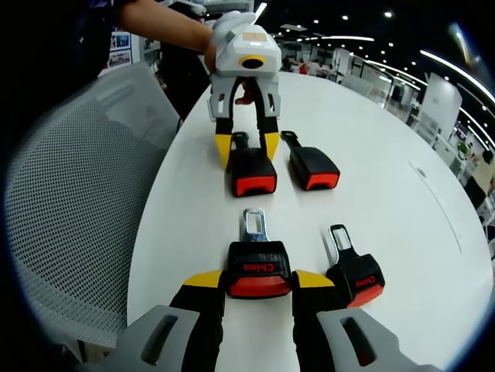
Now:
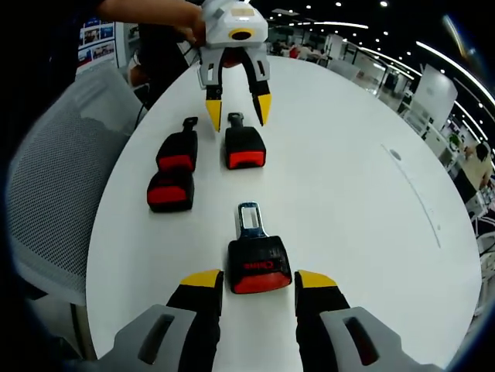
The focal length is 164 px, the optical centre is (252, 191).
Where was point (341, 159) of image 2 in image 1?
[386, 180]
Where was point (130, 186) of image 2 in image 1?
[186, 205]
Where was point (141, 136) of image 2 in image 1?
[186, 147]
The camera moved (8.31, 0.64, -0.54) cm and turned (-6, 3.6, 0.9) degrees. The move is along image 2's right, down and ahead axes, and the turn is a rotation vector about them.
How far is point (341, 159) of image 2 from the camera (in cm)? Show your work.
Same point in image 1: (386, 180)
Lens distortion: too large to triangulate
Depth ≈ 25.3 cm
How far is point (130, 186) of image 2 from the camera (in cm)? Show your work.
Same point in image 1: (186, 205)
Lens distortion: too large to triangulate
Depth ≈ 18.7 cm
